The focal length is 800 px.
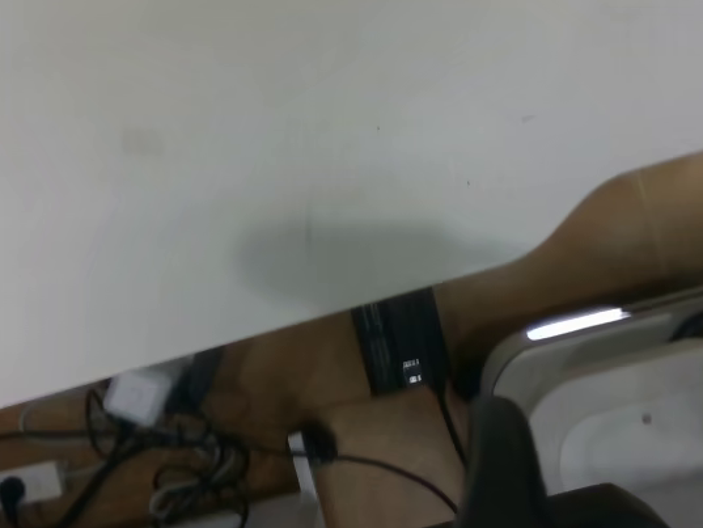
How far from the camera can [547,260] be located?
3.989 ft

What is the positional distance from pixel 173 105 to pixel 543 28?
171mm

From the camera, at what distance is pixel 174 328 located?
0.375 metres

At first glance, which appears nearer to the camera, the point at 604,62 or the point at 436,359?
the point at 604,62

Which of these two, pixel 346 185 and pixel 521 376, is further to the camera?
pixel 521 376

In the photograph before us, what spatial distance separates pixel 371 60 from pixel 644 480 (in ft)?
1.648

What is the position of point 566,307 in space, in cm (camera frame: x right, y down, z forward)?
(32.8, 6.6, 122.1)

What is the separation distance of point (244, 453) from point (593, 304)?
0.577 m

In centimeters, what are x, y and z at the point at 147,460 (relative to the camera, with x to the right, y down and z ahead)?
(-30.3, 29.3, 120.4)

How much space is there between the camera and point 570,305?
122.0 centimetres

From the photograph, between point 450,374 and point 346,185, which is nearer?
point 346,185

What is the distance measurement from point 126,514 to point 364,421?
0.380m

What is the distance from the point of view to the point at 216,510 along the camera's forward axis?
3.971 feet

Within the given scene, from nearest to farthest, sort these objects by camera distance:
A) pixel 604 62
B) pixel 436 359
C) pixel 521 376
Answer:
pixel 604 62, pixel 521 376, pixel 436 359

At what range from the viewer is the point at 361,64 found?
36.5cm

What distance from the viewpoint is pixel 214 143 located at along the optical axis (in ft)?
1.211

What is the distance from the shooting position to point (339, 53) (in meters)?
0.365

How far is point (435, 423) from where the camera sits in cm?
122.0

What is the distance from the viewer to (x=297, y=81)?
0.366 metres

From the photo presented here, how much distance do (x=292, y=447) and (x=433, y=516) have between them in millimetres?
1198

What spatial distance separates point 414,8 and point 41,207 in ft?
0.631

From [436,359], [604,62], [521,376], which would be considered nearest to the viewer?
[604,62]

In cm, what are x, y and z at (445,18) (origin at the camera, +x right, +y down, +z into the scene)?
(4.2, -11.0, 36.2)
